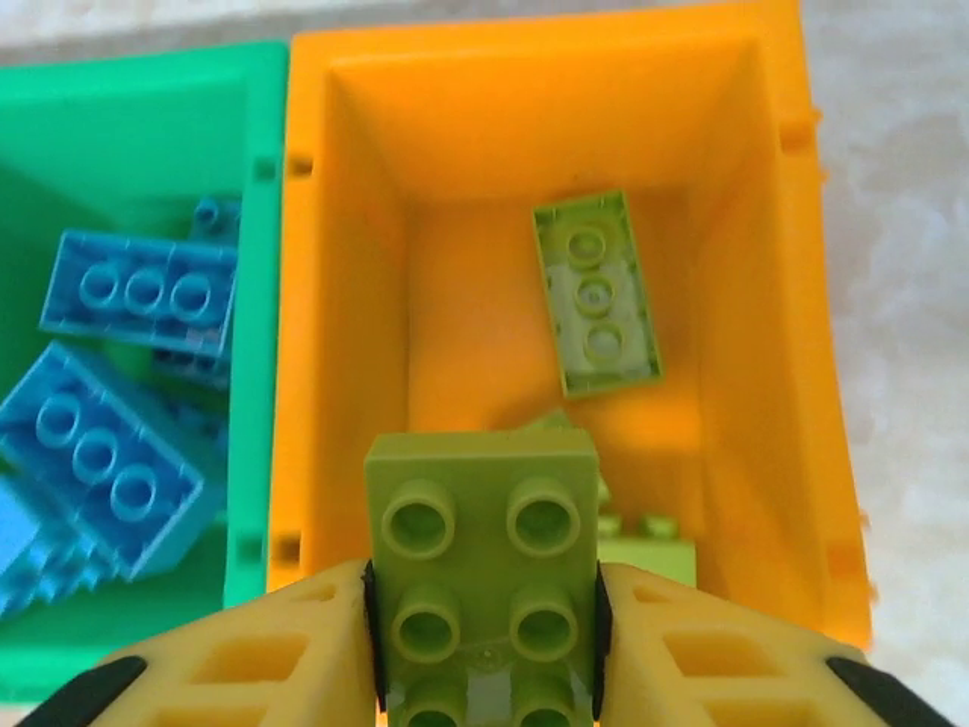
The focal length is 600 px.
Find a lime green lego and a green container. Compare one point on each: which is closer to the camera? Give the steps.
Lime green lego: pixel (482, 530), depth ~ 7.9 cm
Green container: pixel (258, 91), depth ~ 14.8 cm
Depths: 7.9 < 14.8
Closer: lime green lego
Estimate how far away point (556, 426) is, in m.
0.20
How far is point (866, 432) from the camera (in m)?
0.19
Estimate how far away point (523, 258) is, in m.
0.21
